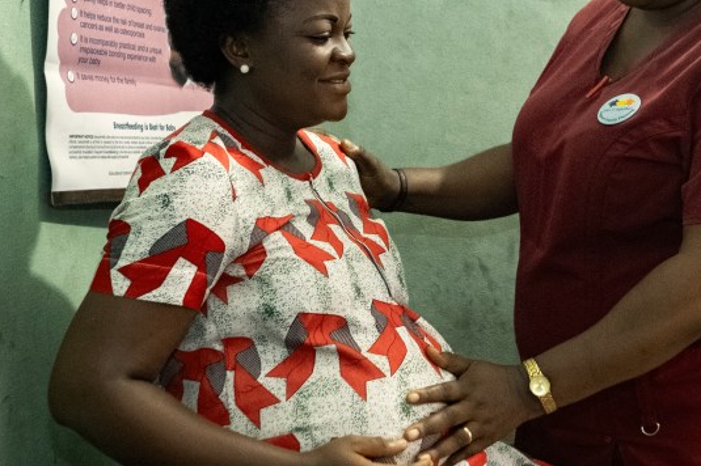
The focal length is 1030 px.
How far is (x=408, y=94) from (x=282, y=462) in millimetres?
1169

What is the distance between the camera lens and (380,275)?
60.5 inches

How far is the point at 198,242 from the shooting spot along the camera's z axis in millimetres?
1305

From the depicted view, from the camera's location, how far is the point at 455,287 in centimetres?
230

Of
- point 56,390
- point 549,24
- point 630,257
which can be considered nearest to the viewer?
point 56,390

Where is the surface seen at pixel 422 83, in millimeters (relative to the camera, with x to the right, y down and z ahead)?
(160, -333, 2276)

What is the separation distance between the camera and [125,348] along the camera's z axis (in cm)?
129

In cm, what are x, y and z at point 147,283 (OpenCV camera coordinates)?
(-24, 6, 128)

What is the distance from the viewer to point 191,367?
54.4 inches

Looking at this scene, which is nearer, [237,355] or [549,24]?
[237,355]

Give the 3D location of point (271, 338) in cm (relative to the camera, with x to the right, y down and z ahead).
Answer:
(-10, 14, 139)

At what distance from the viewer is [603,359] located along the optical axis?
1482mm

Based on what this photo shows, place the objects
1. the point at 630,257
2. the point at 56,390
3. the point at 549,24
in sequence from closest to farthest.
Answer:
the point at 56,390 < the point at 630,257 < the point at 549,24

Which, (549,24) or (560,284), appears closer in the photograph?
(560,284)

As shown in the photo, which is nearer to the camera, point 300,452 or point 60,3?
point 300,452

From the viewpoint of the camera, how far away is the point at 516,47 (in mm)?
2211

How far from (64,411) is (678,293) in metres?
0.83

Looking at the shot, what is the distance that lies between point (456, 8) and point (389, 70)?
202 mm

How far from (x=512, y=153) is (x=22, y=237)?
832mm

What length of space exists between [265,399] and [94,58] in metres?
0.77

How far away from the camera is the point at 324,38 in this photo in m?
1.50

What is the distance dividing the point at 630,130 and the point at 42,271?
0.97 m

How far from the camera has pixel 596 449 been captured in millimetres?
1690
